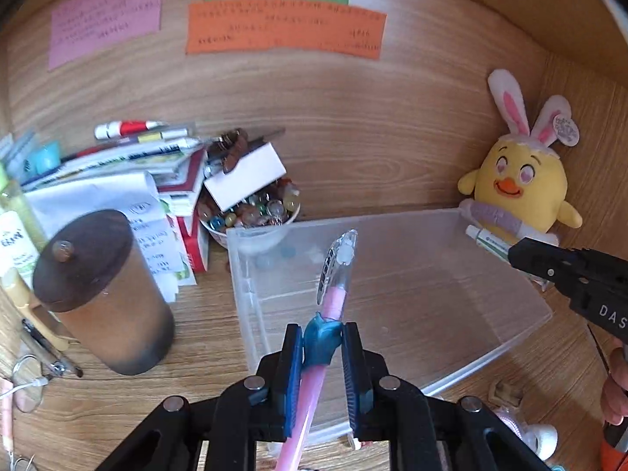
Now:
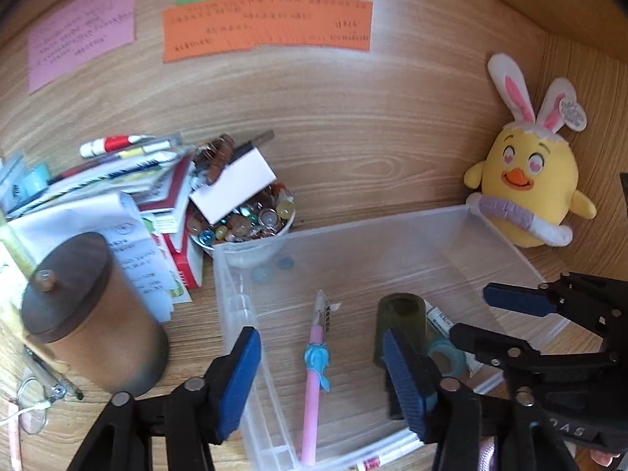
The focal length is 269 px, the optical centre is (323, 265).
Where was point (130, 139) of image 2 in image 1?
[147, 124]
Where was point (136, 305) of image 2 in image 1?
[149, 282]
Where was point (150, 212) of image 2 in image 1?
[168, 194]
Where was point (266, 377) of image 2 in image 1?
hidden
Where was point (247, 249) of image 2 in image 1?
[259, 235]
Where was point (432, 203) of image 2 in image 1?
[426, 206]
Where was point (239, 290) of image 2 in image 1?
[245, 274]
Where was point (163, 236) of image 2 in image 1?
[177, 218]
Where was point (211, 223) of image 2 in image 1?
[222, 210]
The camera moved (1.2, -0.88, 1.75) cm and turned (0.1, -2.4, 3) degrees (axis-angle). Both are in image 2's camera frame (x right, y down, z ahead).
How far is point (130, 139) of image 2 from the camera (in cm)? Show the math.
Same point in image 1: (147, 124)
Lens distortion: too large to triangulate
Estimated depth ~ 18.6 cm
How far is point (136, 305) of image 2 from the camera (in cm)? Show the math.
Same point in image 1: (149, 282)
Lens distortion: too large to triangulate
Estimated depth ~ 15.5 cm
